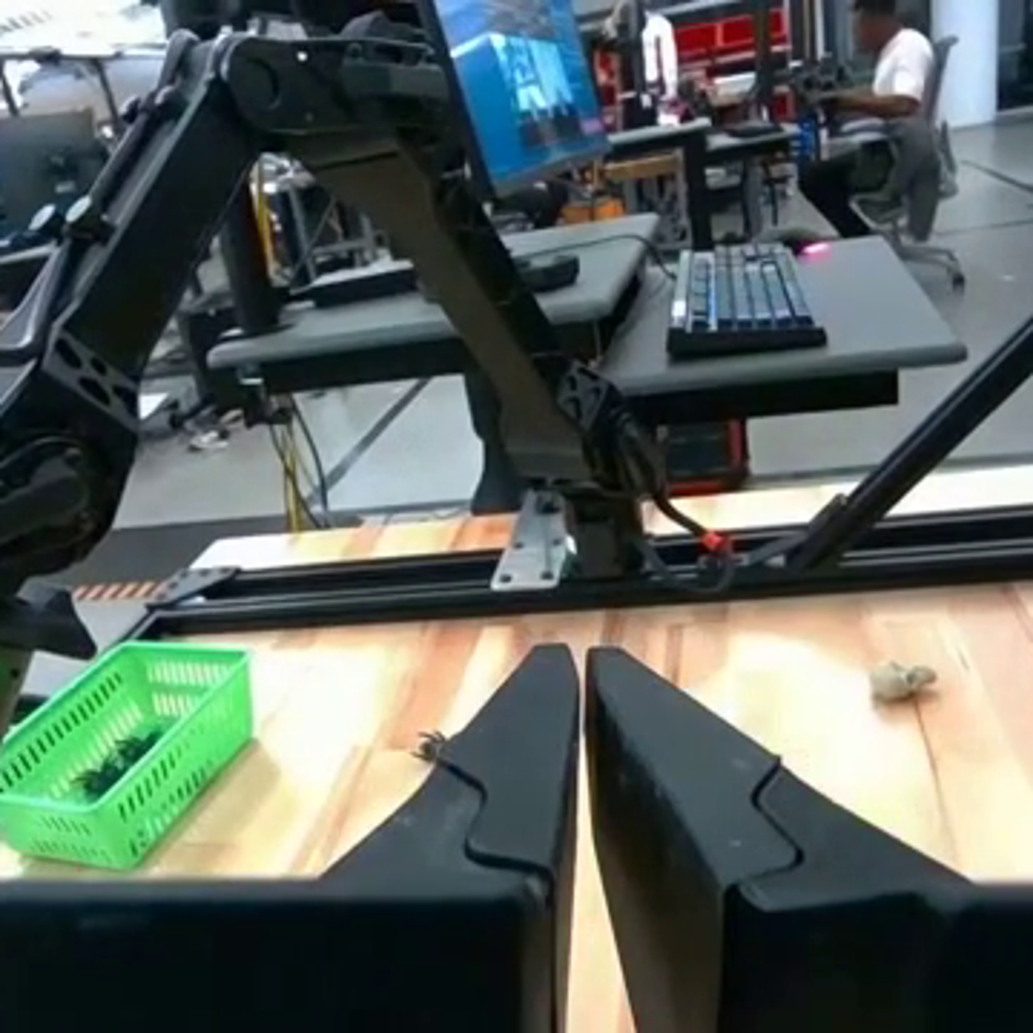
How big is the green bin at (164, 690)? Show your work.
Physical size ≈ 15.7 cm
Opposite edges: (24, 854), (209, 646)
Apparent size = √((209 − 24)² + (854 − 646)²) = 278 px
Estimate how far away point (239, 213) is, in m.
1.035
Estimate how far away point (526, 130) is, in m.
1.032
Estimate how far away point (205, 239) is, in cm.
36.1
